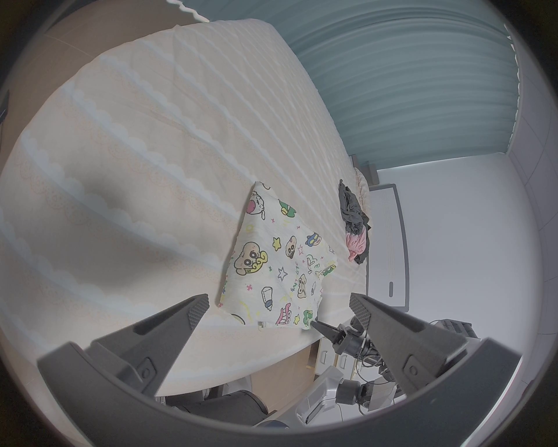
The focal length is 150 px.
Distance, the surface at 214,262 to the surface at 263,272, in cm?
6.6
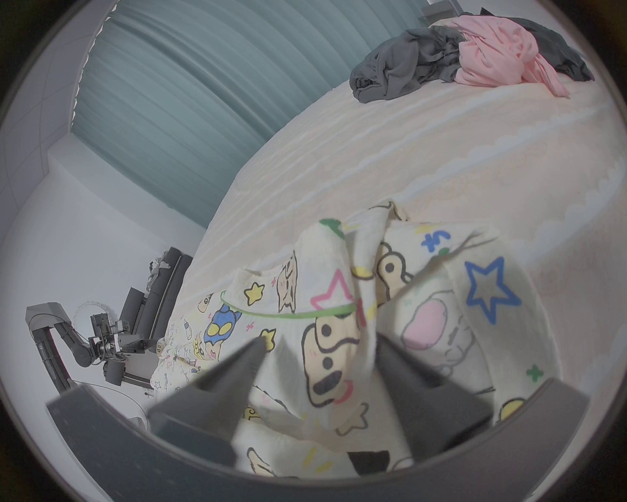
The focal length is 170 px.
Distance, the surface at 194,234 to the surface at 189,133, in cm?
126.4
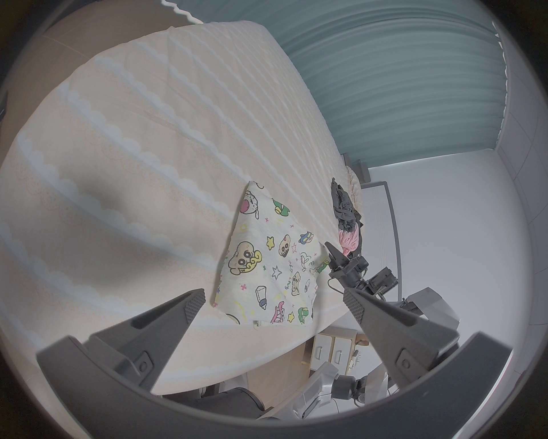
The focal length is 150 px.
Distance, the surface at 346,145 to the surface at 296,125, in cm?
150.5
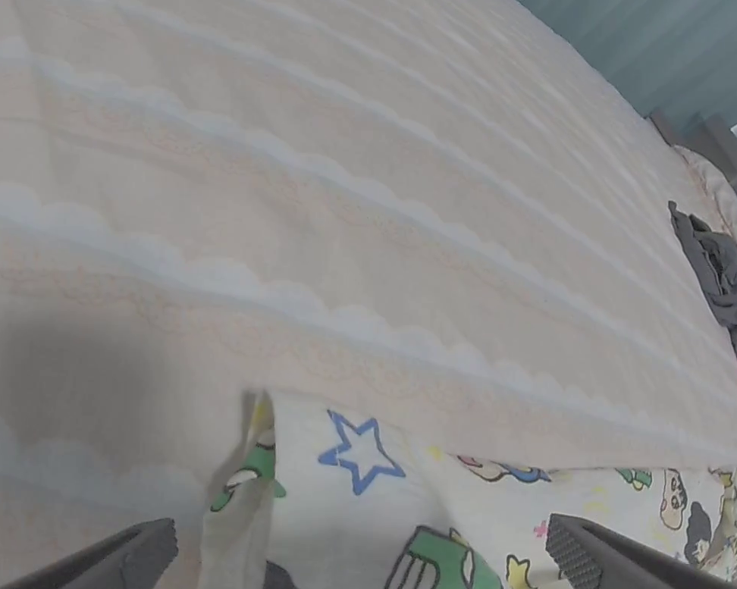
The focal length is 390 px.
Distance, the surface at 633,395 to the surface at 576,92, in cm?
59.3
